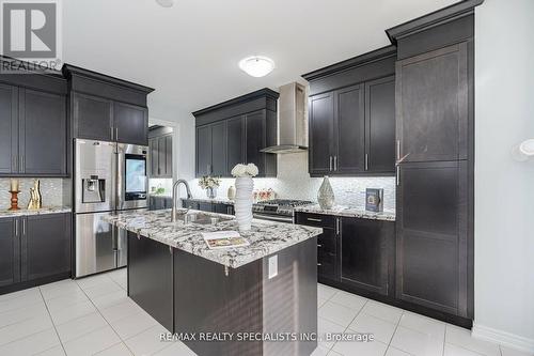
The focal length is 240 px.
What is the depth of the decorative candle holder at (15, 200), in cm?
325.2
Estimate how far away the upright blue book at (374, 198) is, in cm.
287.3
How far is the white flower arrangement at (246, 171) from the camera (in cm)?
186.5
